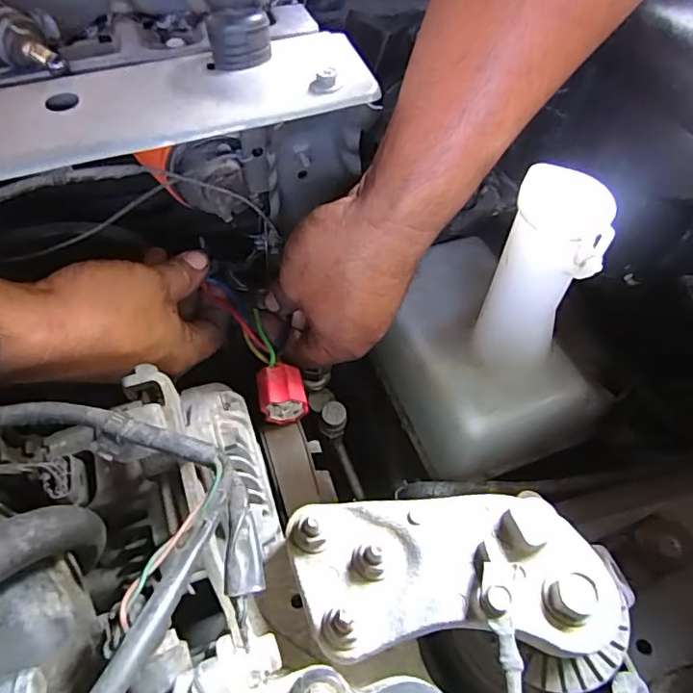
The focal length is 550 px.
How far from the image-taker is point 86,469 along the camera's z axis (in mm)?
302

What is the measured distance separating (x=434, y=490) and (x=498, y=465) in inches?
2.79

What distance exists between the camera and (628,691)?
0.248 meters

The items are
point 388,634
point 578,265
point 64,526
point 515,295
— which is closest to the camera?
point 64,526

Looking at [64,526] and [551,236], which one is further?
[551,236]

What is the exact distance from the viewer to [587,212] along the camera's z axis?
0.252 m

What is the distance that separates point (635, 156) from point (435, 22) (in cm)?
12.5

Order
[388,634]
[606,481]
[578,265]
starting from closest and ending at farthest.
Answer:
1. [388,634]
2. [578,265]
3. [606,481]

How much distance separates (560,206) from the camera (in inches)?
10.17

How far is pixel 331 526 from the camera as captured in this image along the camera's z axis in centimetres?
26.2

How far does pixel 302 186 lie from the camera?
413 mm

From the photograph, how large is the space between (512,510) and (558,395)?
0.118 m

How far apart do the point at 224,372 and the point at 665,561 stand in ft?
0.943

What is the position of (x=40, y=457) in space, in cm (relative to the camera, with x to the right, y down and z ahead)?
(-17.5, 6.4, 31.7)

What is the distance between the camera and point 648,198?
0.295 m

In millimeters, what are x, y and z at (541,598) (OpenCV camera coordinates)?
(85, 109, 240)

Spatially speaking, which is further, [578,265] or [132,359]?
[132,359]

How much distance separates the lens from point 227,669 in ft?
0.643

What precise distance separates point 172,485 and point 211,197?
0.726 ft

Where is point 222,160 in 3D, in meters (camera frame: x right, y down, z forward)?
(-0.086, -0.130, 0.386)

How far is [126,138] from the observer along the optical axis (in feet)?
0.839

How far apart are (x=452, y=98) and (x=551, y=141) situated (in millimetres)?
108

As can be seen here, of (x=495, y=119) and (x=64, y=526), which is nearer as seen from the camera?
(x=64, y=526)
